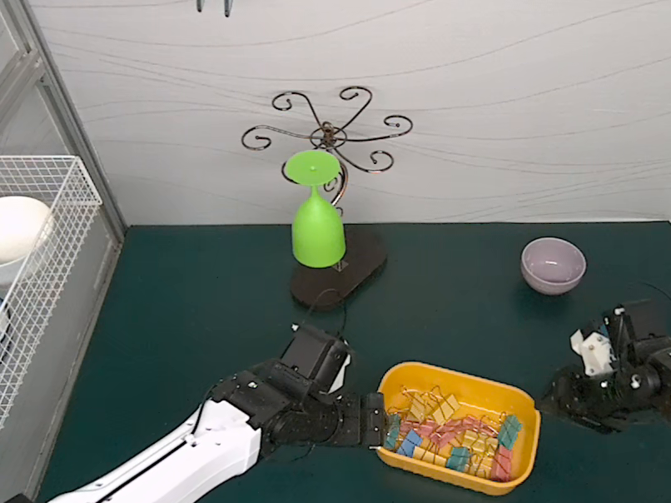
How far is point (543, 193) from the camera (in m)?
1.216
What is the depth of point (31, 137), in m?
0.975
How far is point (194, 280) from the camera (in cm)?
115.7
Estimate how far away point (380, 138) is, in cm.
91.1
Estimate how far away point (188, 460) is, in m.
0.516
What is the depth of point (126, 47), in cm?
97.2
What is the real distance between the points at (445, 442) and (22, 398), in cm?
57.1
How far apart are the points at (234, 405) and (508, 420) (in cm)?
49.7
